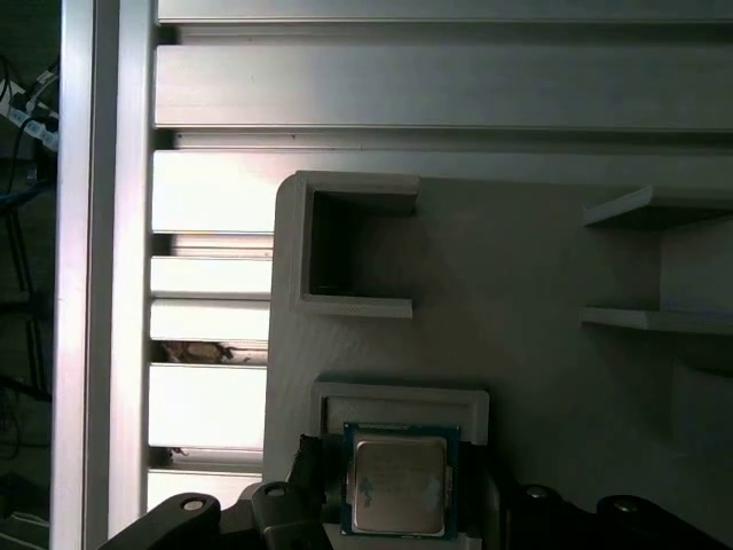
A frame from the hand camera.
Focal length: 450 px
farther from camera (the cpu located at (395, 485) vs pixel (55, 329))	Pixel (55, 329).
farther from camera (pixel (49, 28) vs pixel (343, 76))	Pixel (49, 28).
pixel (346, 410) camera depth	0.149 m.
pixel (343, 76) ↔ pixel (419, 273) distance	0.078 m.
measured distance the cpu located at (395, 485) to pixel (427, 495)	0.011 m.
